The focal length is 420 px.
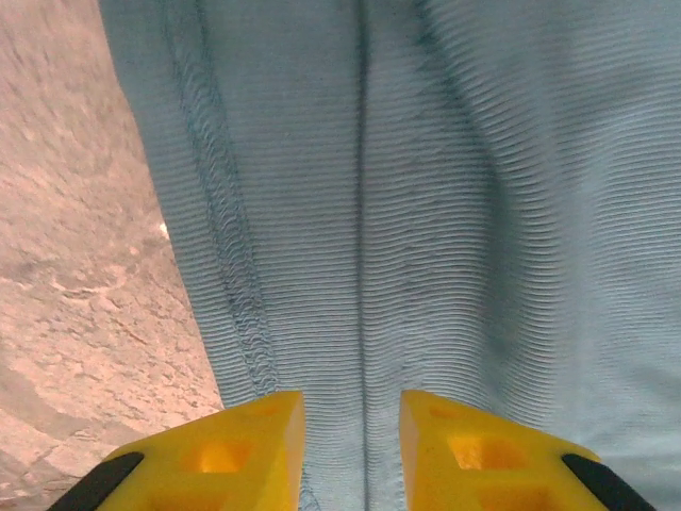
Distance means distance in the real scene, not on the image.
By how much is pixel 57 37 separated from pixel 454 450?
106 mm

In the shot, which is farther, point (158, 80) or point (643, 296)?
point (643, 296)

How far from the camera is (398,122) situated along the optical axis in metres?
0.09

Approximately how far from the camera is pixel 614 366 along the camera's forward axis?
0.416ft

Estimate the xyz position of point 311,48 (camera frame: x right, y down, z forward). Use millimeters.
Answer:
(-7, -42, 83)

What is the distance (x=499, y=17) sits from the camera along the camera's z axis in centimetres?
8.2

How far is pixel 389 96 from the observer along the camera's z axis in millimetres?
88

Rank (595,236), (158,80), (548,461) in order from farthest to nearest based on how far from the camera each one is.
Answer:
(595,236)
(158,80)
(548,461)

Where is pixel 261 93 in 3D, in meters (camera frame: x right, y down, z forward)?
(-0.018, -0.034, 0.087)

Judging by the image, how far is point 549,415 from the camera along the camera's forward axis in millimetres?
135

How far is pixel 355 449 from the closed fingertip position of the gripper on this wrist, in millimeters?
54

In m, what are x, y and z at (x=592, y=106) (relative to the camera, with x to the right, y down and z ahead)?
(0.054, -0.033, 0.091)

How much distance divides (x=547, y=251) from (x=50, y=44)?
0.394 ft

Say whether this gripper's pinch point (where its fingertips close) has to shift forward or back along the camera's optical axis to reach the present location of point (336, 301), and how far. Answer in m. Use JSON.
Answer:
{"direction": "forward", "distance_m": 0.018}

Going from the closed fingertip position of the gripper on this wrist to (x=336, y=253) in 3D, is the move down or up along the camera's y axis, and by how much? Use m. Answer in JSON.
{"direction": "up", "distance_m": 0.036}

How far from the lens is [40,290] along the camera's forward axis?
0.348 feet

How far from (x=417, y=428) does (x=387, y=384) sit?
5.4cm

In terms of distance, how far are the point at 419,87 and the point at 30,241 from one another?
0.321 ft

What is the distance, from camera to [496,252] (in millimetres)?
107

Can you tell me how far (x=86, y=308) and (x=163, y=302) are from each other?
0.067ft

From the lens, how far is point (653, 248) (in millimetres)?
108

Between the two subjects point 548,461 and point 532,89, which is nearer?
point 548,461

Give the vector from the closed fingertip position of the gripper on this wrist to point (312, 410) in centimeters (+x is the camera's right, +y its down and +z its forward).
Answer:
(-1.2, 1.3, 3.6)

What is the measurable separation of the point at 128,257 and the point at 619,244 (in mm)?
125

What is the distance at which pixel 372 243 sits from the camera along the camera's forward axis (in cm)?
10.4

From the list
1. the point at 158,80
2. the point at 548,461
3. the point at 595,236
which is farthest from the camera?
the point at 595,236

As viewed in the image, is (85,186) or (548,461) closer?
(548,461)
